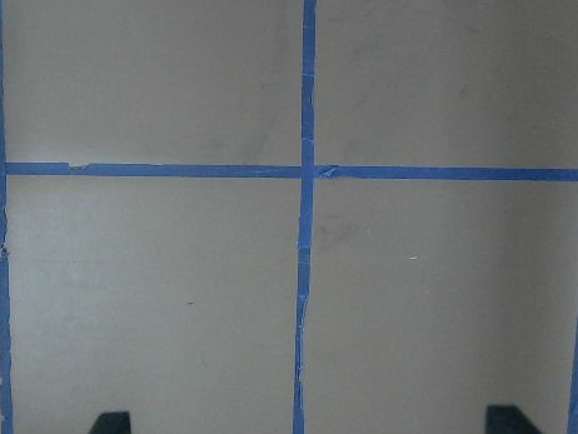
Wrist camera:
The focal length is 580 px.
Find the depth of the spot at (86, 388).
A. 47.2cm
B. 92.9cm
A. 47.2cm
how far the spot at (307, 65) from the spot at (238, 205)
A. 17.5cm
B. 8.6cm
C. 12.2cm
C. 12.2cm
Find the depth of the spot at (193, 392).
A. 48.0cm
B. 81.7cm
A. 48.0cm
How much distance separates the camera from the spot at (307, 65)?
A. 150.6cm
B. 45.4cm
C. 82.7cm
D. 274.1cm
B. 45.4cm
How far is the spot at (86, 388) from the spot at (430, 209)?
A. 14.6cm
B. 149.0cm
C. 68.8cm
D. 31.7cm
D. 31.7cm
